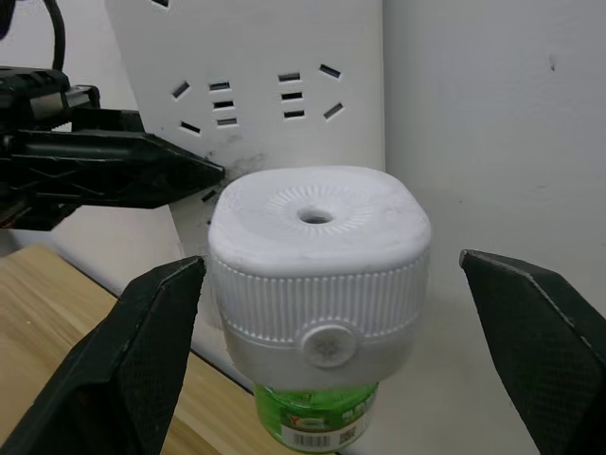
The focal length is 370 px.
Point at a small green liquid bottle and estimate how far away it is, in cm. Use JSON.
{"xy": [310, 422], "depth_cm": 12.1}
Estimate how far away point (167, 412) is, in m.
0.07
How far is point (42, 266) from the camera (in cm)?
52.0
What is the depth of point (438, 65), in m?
0.16
